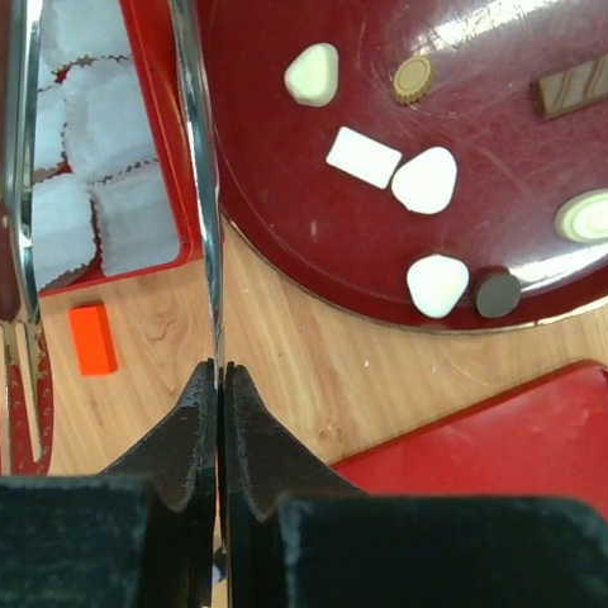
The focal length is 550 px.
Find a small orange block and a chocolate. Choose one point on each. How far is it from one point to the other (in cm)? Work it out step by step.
Small orange block: at (93, 337), depth: about 39.0 cm
Chocolate: at (426, 179), depth: about 28.9 cm
Offset across the image: about 22.0 cm
Depth offset = 39.0 - 28.9 = 10.1 cm
Straight-line distance = sqrt(offset across the image^2 + depth offset^2) = sqrt(22.0^2 + 10.1^2) = 24.2 cm
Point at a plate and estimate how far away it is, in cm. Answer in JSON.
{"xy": [313, 228], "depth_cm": 33.3}
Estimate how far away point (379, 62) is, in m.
0.30
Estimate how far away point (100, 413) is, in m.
0.42
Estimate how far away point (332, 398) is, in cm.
35.5
